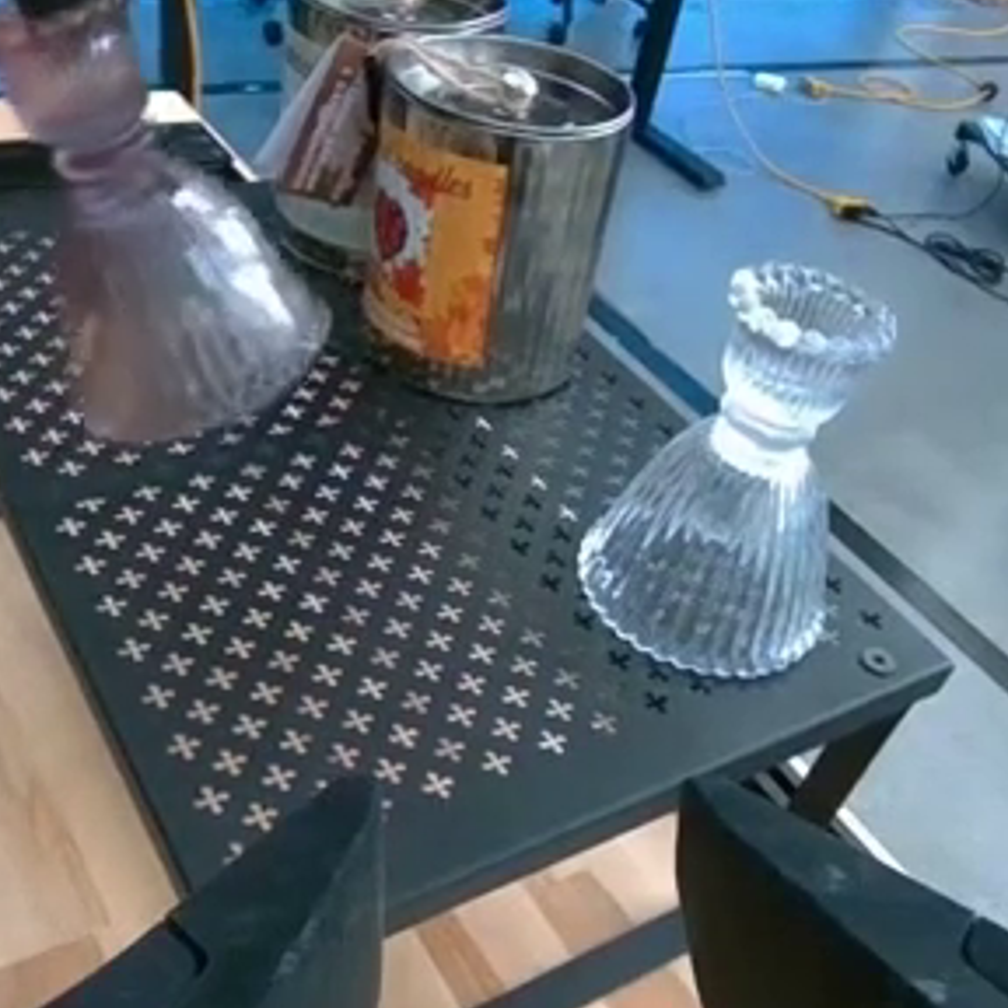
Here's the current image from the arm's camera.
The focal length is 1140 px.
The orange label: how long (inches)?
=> 2.5
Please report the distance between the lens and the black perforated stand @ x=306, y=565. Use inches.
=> 11.8
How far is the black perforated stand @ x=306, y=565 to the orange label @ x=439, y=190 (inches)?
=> 4.6
